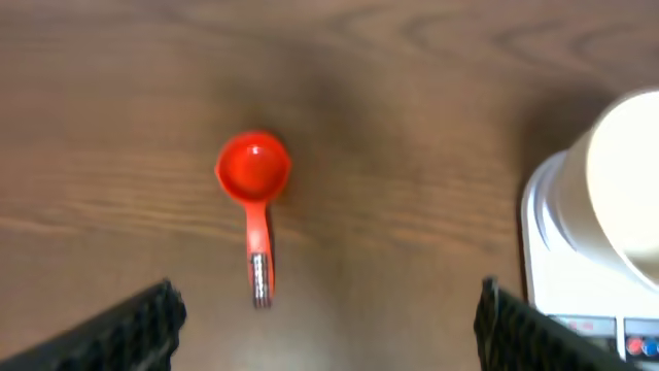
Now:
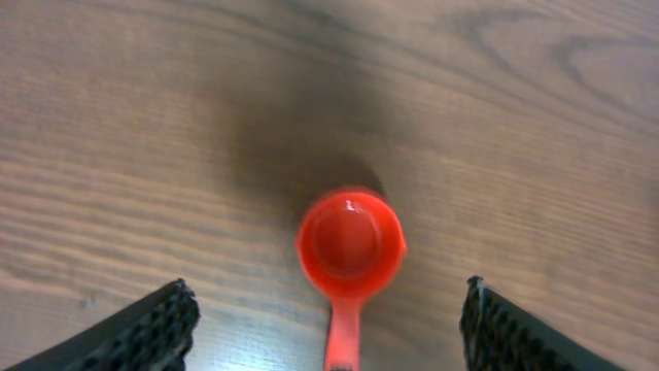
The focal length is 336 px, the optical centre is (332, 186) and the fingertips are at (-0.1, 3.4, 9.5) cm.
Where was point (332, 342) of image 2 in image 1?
[247, 235]
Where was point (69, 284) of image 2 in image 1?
[76, 225]
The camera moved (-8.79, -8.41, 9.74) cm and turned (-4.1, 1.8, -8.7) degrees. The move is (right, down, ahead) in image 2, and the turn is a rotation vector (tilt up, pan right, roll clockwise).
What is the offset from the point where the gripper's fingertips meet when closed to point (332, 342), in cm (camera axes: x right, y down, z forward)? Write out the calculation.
Match in image 1: (247, 235)
Lens distortion: small
With the camera's turn undone = (247, 235) rotated by (4.1, -1.8, 8.7) degrees = (232, 197)
Disparity in y = 197 - 342 = -145 px
Pixels from centre = 197 - 186 = 11 px
Depth = (focal length × move down - pixels from centre × move ahead) / disparity = (336 × (-8.41) - 11 × 9.74) / (-145) = (-2825.76 - 107.14) / (-145) = -2932.9 / (-145) = 20.2 cm
Right of the camera = (x - centre x) × depth / focal length = (332 - 332) × 20.2 / 336 = 0.0 cm
Down from the camera = (y - centre y) × depth / focal length = (342 - 186) × 20.2 / 336 = 9.4 cm
From the fingertips = (right, down, depth) - fingertips = (0.0, 9.4, 20.2) - (-0.1, 3.4, 9.5) = (0.1, 6.0, 10.7) cm
Between the fingers? no
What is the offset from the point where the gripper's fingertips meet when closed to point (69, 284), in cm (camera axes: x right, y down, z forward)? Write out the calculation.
Match in image 1: (76, 225)
Lens distortion: small
With the camera's turn undone = (76, 225) rotated by (4.1, -1.8, 8.7) degrees = (58, 161)
Disparity in y = 161 - 284 = -123 px
Pixels from centre = 161 - 186 = -25 px
Depth = (focal length × move down - pixels from centre × move ahead) / disparity = (336 × (-8.41) - (-25) × 9.74) / (-123) = (-2825.76 - (-243.5)) / (-123) = -2582.26 / (-123) = 21.0 cm
Right of the camera ≈ -16.7 cm
Down from the camera ≈ 6.3 cm
From the fingertips = (right, down, depth) - fingertips = (-16.7, 6.3, 21.0) - (-0.1, 3.4, 9.5) = (-16.6, 2.9, 11.5) cm
Between the fingers? no
